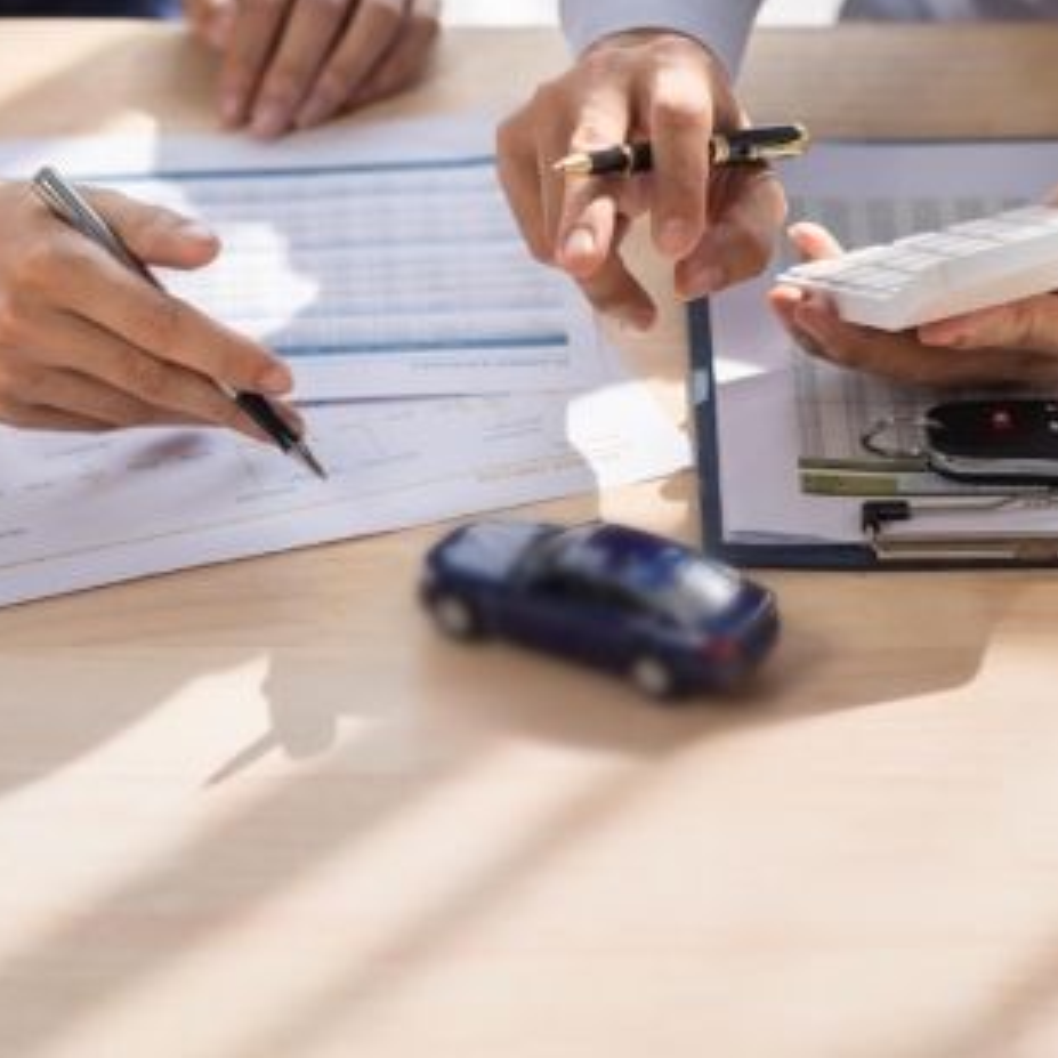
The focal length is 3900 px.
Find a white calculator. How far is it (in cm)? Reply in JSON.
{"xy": [1001, 258], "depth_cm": 133.8}
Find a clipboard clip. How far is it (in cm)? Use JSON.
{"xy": [1028, 546], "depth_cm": 131.3}
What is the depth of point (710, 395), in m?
1.389
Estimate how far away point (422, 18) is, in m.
1.604
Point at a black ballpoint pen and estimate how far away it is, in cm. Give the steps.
Pixel: (121, 251)
Edge pixels: (39, 169), (323, 477)
Apparent size = √((323 − 39)² + (477 − 169)²) = 419 px
True size ≈ 14.7 cm
Distance = focal length × true size ÷ apparent size = 3900 × 14.7 ÷ 419 = 136.8 cm
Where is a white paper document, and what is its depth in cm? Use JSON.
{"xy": [207, 484], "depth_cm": 135.2}
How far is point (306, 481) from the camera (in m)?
1.353
